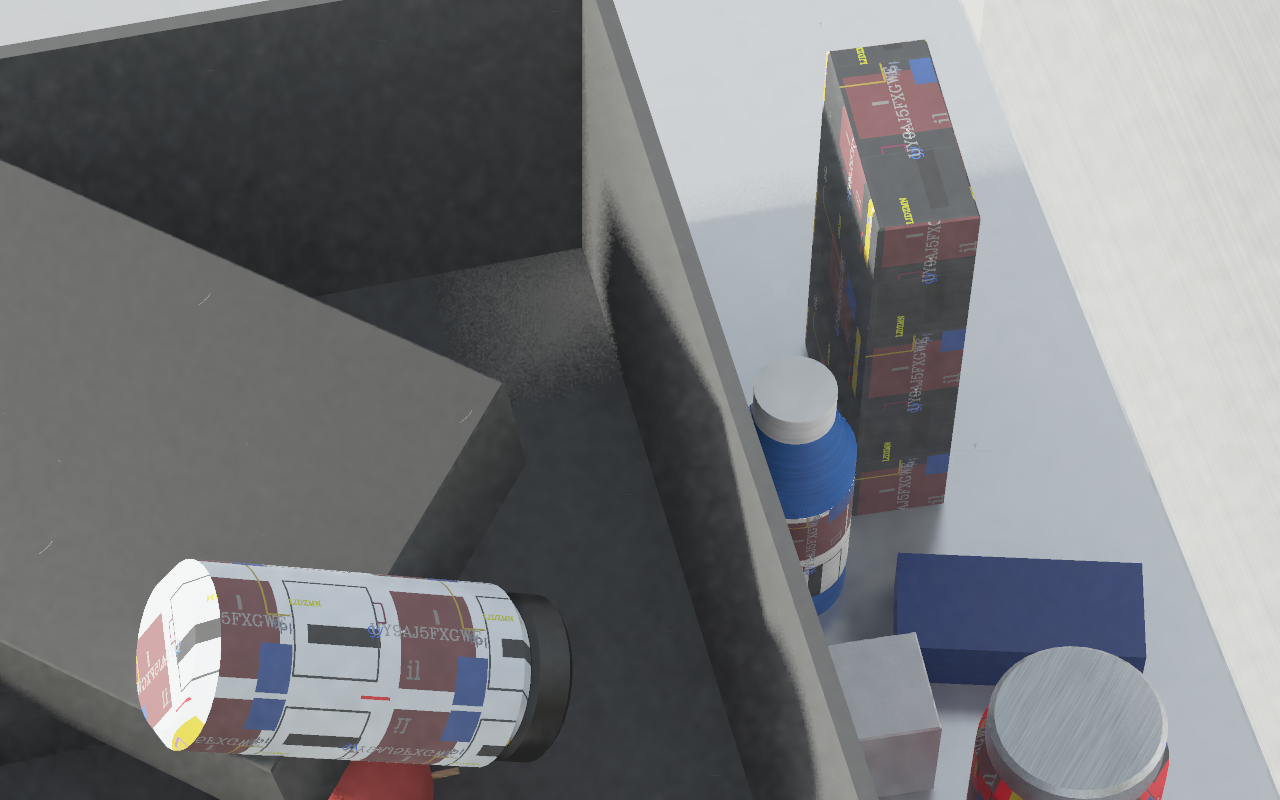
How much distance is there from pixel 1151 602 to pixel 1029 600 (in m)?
0.057

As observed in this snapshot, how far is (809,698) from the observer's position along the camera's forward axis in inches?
48.09

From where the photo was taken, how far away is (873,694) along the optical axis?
1.348 meters

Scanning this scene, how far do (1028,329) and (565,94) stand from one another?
8.35 inches

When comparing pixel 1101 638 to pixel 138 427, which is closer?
pixel 138 427

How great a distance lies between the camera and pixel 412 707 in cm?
119.7

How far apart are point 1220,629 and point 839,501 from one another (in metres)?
0.769

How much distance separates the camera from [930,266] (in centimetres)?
133.1

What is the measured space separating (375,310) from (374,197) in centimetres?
5.6

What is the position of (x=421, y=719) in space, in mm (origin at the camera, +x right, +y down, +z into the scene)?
(-70, 102, 1200)

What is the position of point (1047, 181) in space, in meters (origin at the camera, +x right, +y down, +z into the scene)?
(0.246, -0.132, 2.271)

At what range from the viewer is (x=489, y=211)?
4.891ft

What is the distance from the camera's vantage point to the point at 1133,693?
1243mm

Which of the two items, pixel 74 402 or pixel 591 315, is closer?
pixel 74 402

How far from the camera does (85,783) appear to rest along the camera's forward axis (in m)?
1.367

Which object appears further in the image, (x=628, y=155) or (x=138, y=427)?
(x=628, y=155)

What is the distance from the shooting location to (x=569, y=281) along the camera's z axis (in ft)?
4.961
